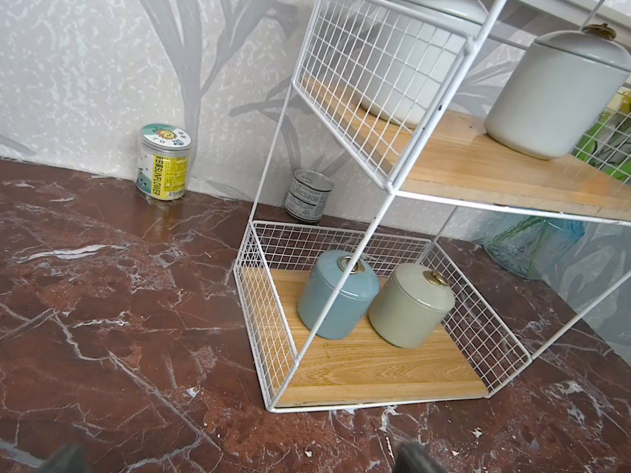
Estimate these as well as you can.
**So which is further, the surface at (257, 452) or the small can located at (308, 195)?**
The small can located at (308, 195) is deeper.

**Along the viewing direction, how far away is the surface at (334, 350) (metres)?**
Close to 0.427 metres.

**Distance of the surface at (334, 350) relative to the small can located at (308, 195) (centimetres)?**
Approximately 28.4 centimetres.

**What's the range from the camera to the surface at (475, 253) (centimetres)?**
82.6 centimetres.

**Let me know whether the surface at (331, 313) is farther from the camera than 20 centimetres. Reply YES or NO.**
YES.

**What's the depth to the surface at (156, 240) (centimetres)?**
Somewhere near 46.0 centimetres.

